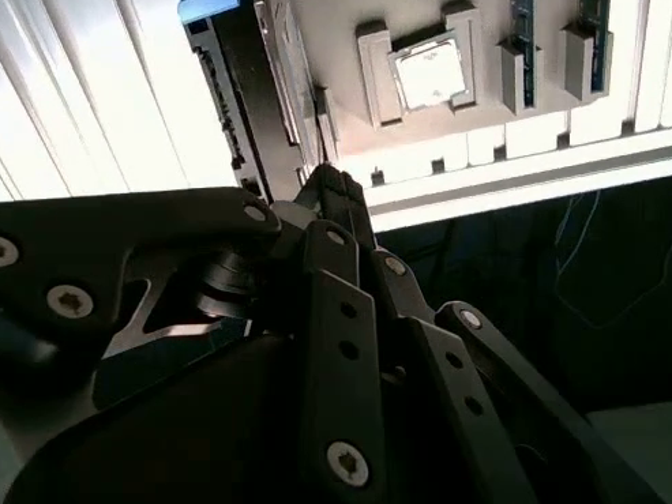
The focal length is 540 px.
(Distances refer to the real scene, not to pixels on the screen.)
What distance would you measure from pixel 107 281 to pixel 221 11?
96 mm

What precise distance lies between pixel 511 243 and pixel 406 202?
1.12 m

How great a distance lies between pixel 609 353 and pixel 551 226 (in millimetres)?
563

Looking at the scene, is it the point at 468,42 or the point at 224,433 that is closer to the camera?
the point at 224,433

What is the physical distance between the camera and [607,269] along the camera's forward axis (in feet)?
4.95

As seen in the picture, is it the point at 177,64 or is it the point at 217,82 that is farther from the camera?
the point at 177,64

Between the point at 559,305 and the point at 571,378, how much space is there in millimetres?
332

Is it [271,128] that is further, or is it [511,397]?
[271,128]

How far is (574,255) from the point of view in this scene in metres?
1.47

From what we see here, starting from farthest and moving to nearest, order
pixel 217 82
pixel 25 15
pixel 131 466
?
1. pixel 25 15
2. pixel 217 82
3. pixel 131 466

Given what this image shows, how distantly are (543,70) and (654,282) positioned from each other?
4.809ft

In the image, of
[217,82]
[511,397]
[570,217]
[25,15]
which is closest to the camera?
[511,397]

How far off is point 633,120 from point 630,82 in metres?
0.03

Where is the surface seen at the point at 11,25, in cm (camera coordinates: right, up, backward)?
(-18.3, 12.8, -28.7)

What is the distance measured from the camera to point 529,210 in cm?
136.9

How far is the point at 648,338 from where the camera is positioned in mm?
1685

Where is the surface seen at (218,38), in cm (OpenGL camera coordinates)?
(-3.4, 6.2, -15.4)

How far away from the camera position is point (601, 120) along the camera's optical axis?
0.35m

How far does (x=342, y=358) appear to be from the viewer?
8.3 centimetres

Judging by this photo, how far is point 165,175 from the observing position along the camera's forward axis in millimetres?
348

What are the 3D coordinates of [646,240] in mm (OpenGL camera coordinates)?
(813, 31, -1468)

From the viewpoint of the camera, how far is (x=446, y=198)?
37.1cm

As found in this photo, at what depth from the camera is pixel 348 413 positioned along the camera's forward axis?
73 mm
